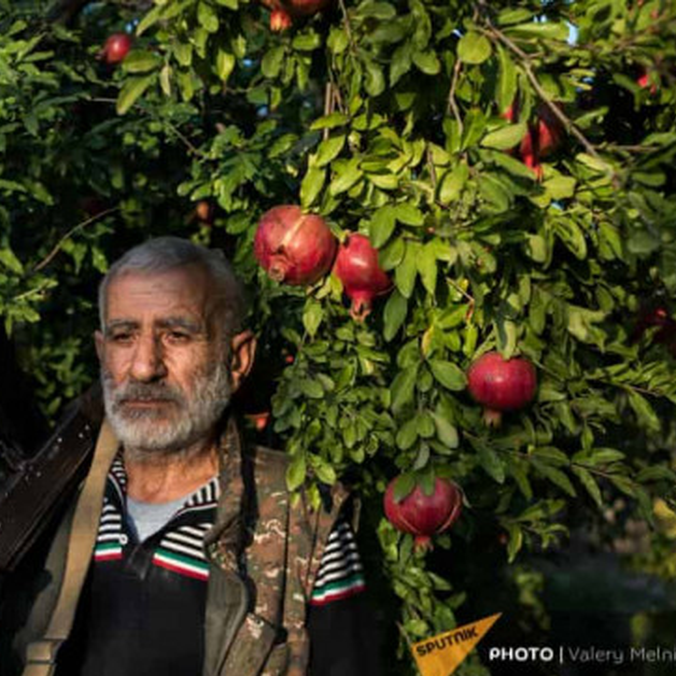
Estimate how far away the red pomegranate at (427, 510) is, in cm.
247.9
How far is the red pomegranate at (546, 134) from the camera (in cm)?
220.1
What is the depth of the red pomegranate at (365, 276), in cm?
231.8
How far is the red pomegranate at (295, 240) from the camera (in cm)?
233.5
